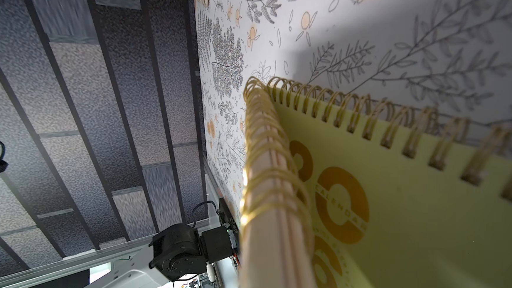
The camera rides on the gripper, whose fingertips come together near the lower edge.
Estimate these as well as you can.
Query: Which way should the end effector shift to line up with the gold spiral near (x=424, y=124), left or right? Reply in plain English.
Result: Measured against the claw, the gold spiral near (x=424, y=124) lies right.
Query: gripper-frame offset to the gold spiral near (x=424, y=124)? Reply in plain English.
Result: The fingertips will meet the gold spiral near (x=424, y=124) after a gripper-frame move of 6.4 cm right, 6.9 cm up and 1.7 cm forward.
